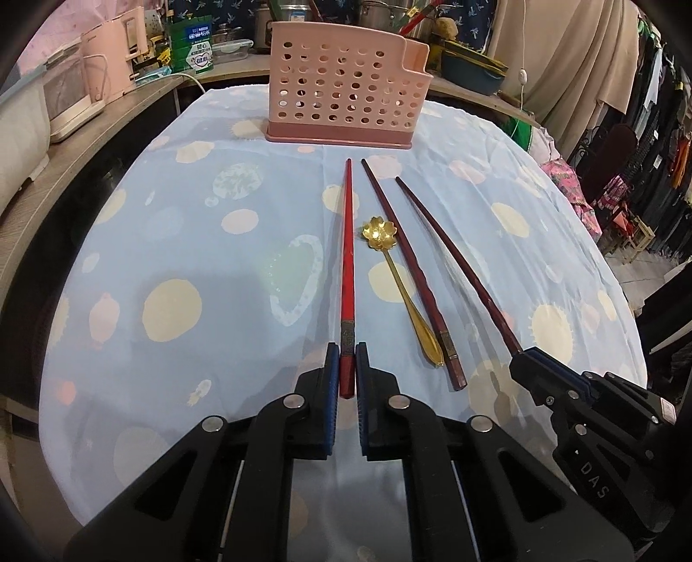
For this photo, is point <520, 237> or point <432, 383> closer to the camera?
Point <432, 383>

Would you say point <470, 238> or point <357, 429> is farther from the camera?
Point <470, 238>

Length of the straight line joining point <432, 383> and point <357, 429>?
2.1 inches

